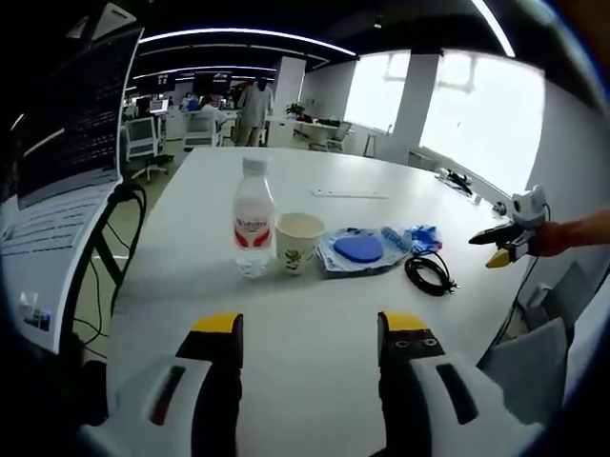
Query: Taking the camera as the origin, where is the red-and-white label? Express it as x, y, z in cm along x right, y down, z forward.
Result: (-7.2, 0.8, 24.3)
Query: Where is the paper cup located with respect to the camera? Answer as x, y, z in cm, with axes x right, y down, z forward.
Result: (-2.0, 1.4, 26.7)
